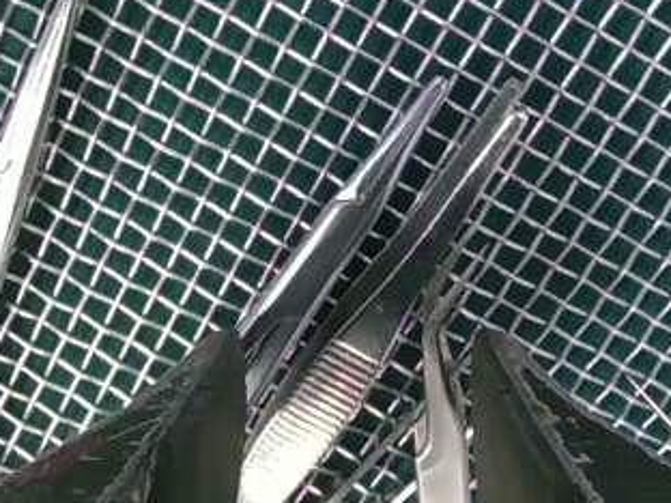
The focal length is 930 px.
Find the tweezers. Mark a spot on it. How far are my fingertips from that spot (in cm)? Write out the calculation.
Where the fingertips would meet: pixel (358, 345), depth ≈ 14.9 cm
Tweezers: pixel (323, 392), depth ≈ 16.2 cm
Forward = object depth − fingertip depth = 16.2 − 14.9 = 1.3 cm
Right of the fingertips ≈ -0.6 cm
Down from the fingertips ≈ 1.0 cm
Straight-line distance = √(forward² + right² + down²) = √(1.3² + (-0.6)² + 1.0²) = 1.7 cm
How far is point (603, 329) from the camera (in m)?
0.160
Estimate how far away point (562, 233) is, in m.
0.154
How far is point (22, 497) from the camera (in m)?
0.080
